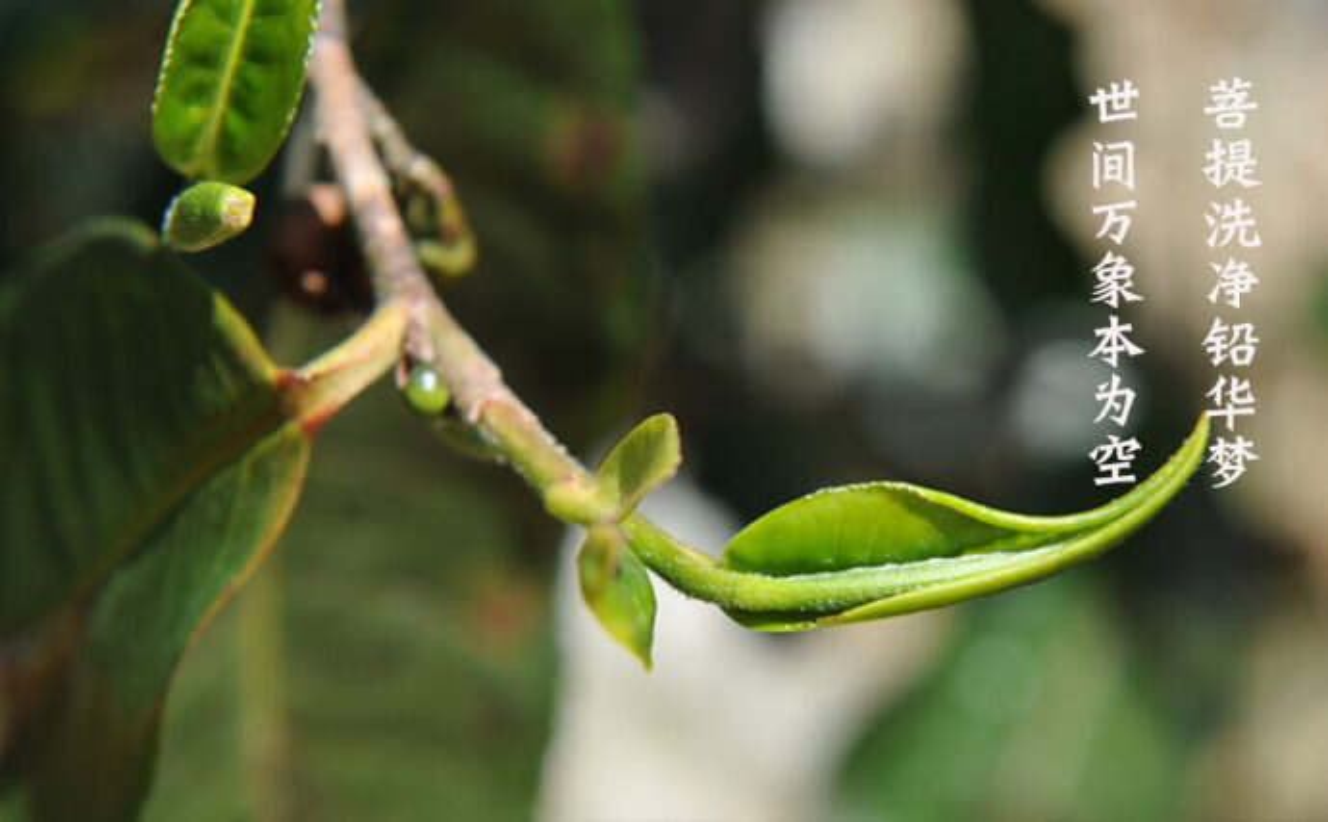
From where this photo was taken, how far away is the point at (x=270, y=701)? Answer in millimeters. 232
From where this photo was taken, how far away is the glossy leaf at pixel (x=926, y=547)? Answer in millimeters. 147
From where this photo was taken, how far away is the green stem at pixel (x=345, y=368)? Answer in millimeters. 163
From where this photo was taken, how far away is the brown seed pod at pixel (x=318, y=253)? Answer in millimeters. 189
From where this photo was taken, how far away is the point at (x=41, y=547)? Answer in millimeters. 193
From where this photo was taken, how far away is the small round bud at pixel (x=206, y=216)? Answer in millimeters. 149
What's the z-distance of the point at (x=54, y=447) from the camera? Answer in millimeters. 192
